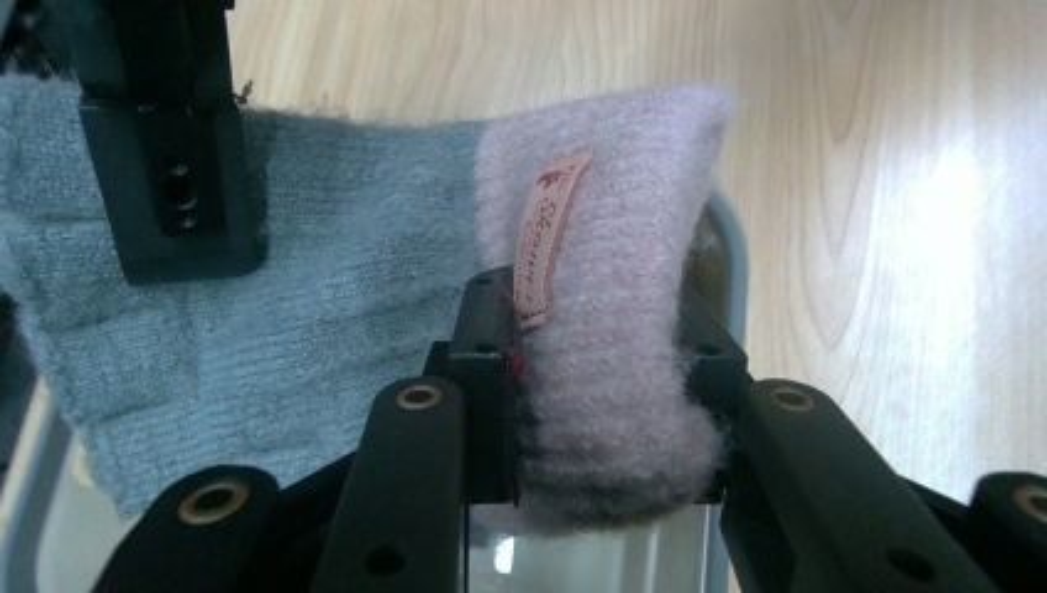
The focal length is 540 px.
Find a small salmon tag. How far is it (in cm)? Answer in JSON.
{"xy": [551, 193], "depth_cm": 9.5}
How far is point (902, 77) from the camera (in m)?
0.223
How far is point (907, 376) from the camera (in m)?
0.198
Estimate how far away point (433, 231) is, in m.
0.120
